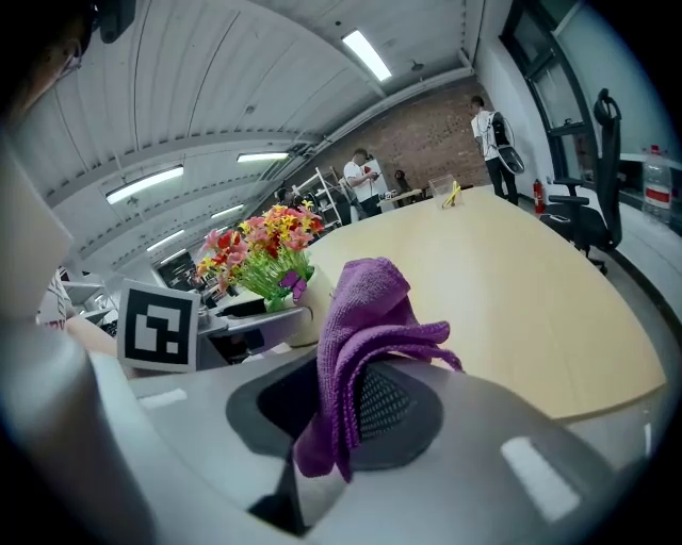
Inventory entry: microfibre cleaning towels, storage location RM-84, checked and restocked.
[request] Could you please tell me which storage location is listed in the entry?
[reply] The listed storage location is RM-84.
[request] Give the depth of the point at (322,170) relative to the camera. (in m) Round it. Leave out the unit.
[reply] 4.2
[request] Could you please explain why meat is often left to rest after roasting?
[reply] Resting lets the juices settle back through the meat, so less is lost when it is carved.
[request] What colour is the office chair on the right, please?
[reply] The office chair is black.
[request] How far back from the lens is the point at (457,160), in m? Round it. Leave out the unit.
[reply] 2.4
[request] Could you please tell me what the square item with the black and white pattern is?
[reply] It looks like a printed visual marker, the kind often used to help cameras track position.
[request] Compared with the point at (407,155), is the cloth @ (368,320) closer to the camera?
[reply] Yep.
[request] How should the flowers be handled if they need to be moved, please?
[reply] Please hold them by their container and keep it upright, so that the petals and stems aren't crushed.
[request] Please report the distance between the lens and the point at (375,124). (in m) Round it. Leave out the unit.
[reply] 2.9
